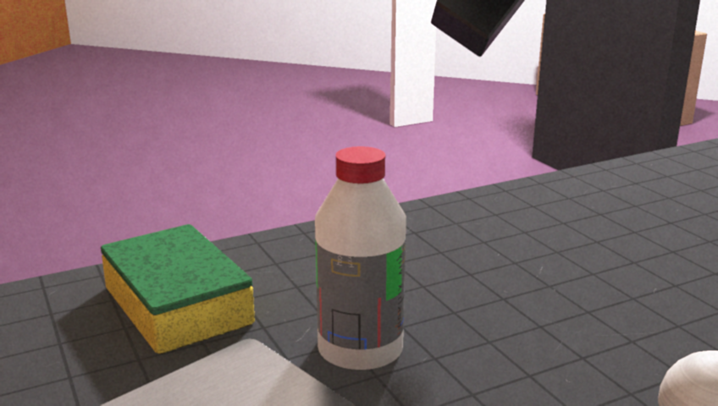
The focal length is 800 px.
[request] Please compare the bottle seen at (360, 265) and the spot at pixel (256, 329) and say which is nearer to the camera.
[reply] Of the bottle seen at (360, 265) and the spot at pixel (256, 329), the shallower in depth is the bottle seen at (360, 265).
[request] Tell which is farther away: the spot at pixel (126, 315) or the spot at pixel (388, 296).
[reply] Ranking the spot at pixel (126, 315) and the spot at pixel (388, 296) by depth, the farther comes out as the spot at pixel (126, 315).
[request] The spot at pixel (516, 342): more than 260 mm from the lens or not? (Y/N)
[reply] Y
[request] how far away is the sponge seen at (177, 287) from the camera in this shot
[reply] In this image, the depth of the sponge seen at (177, 287) is roughly 533 mm.
[request] Tell me if the spot at pixel (408, 218) is farther away than the spot at pixel (192, 139). (Y/N)
[reply] N
[request] the camera and the spot at pixel (495, 321) more than 1300 mm apart? (Y/N)
[reply] N
[request] How far are the sponge seen at (177, 287) and the bottle seen at (360, 265) from each other?
[reply] The 3D distance between the sponge seen at (177, 287) and the bottle seen at (360, 265) comes to 135 mm.
